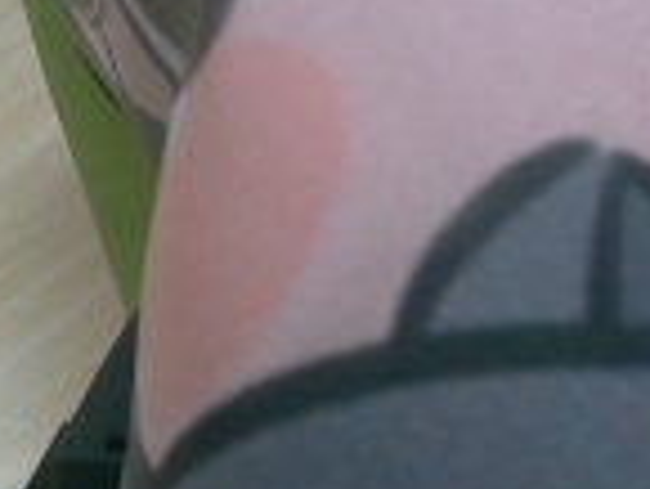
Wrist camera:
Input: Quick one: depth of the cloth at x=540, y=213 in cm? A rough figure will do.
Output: 6 centimeters
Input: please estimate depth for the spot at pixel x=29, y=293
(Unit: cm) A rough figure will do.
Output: 17 centimeters
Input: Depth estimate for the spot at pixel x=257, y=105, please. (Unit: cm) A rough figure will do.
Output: 6 centimeters
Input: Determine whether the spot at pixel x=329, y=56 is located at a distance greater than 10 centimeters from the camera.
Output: No
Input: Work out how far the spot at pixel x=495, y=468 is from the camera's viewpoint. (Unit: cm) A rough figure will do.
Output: 5 centimeters
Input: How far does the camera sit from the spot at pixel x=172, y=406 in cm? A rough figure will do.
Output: 6 centimeters
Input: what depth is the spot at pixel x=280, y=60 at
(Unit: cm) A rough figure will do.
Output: 6 centimeters
